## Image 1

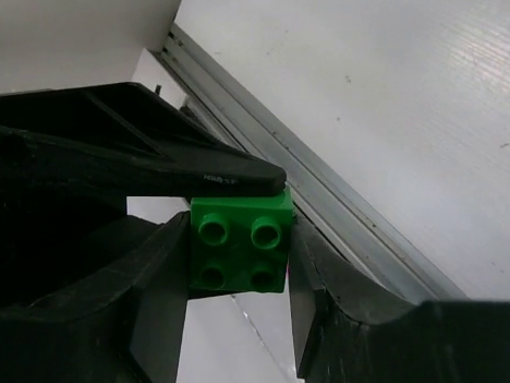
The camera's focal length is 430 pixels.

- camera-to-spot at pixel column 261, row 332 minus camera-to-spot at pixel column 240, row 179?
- about 374 millimetres
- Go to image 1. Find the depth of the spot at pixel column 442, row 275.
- about 350 millimetres
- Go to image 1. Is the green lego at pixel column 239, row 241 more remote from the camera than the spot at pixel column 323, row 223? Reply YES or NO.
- NO
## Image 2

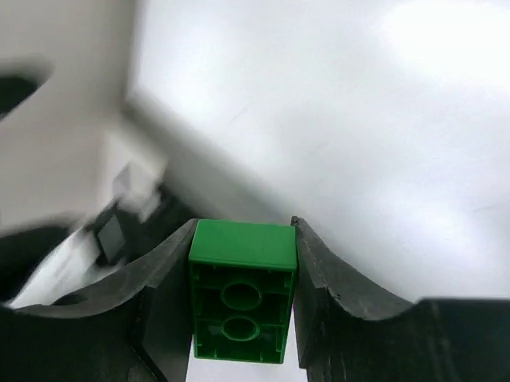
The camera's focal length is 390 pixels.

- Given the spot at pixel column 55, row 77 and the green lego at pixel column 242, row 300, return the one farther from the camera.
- the spot at pixel column 55, row 77
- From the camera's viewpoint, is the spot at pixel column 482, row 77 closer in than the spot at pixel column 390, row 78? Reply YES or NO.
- YES
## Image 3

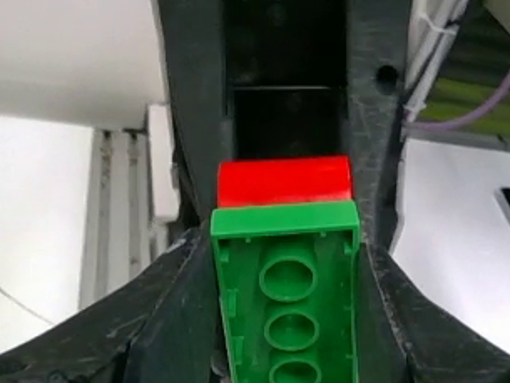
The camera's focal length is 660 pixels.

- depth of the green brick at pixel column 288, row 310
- about 151 millimetres
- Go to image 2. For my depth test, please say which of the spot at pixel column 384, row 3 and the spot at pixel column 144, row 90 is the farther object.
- the spot at pixel column 144, row 90
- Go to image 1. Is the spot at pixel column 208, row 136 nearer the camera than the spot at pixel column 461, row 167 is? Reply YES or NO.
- YES
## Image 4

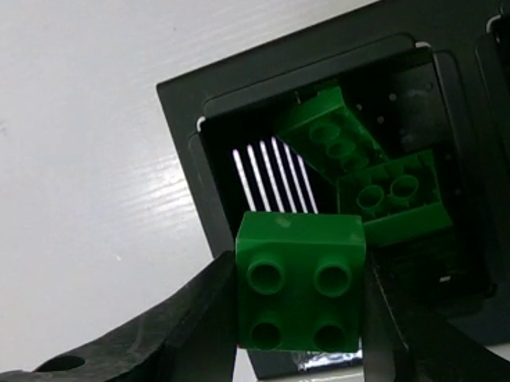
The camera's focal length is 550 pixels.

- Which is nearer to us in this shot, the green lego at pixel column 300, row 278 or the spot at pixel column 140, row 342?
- the spot at pixel column 140, row 342
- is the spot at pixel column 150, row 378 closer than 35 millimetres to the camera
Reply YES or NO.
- NO
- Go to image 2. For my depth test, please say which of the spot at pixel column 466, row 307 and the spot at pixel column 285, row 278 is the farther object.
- the spot at pixel column 285, row 278
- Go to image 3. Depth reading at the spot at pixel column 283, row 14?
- about 188 millimetres
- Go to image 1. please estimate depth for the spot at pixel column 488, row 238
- about 322 millimetres
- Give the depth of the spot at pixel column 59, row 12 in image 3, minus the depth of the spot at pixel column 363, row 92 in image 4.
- 442 millimetres
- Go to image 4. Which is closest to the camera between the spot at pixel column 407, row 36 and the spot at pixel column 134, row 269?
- the spot at pixel column 407, row 36
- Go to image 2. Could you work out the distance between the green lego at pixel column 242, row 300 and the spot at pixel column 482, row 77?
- about 257 millimetres
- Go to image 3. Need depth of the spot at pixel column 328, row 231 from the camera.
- about 140 millimetres
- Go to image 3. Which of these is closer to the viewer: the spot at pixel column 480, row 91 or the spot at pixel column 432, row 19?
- the spot at pixel column 432, row 19
